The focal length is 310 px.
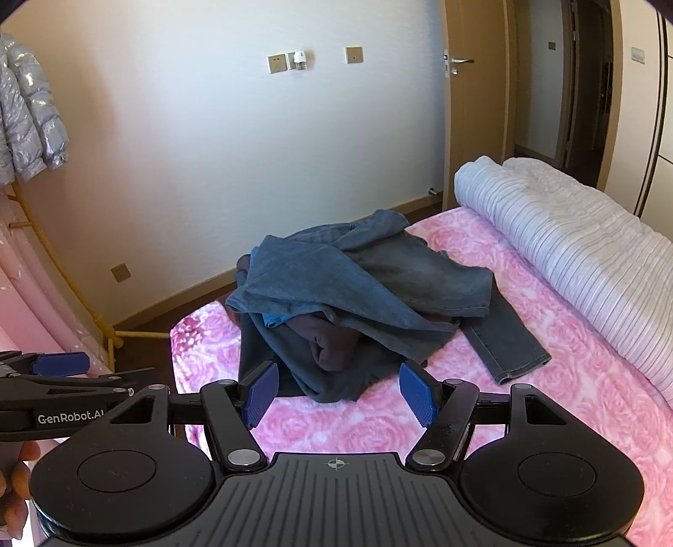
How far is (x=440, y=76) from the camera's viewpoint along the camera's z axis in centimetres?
151.6

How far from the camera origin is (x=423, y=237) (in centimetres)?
86.3

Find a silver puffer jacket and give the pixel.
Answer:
[30,126]

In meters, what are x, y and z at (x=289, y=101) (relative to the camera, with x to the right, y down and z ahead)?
(-0.192, -0.937, 1.310)

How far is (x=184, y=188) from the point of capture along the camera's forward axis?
1.342 m

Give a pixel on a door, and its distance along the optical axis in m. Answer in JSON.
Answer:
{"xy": [475, 105], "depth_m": 1.522}

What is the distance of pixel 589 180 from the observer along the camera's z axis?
7.729 ft

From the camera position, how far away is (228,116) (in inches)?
48.70

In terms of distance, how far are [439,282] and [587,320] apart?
1.367ft

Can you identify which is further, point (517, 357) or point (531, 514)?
point (517, 357)

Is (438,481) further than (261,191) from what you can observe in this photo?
No

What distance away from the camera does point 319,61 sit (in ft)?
4.055

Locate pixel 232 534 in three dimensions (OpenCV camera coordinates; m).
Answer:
(-0.016, 0.039, 0.039)

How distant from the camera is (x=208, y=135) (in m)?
1.251

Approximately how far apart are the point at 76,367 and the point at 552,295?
91.7cm

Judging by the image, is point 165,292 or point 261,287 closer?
point 261,287

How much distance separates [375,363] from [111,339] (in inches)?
52.36

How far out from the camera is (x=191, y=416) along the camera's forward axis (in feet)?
0.288

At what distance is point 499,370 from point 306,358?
382 millimetres
